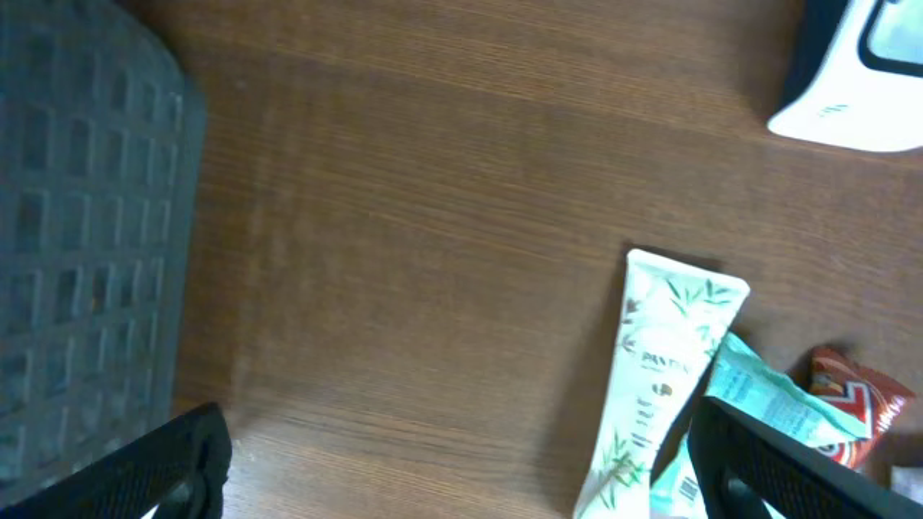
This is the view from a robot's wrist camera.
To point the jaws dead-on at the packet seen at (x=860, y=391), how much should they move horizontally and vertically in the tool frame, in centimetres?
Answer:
Right 25.1 cm and down 13.0 cm.
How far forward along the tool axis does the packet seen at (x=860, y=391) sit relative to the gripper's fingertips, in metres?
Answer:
0.156 m.
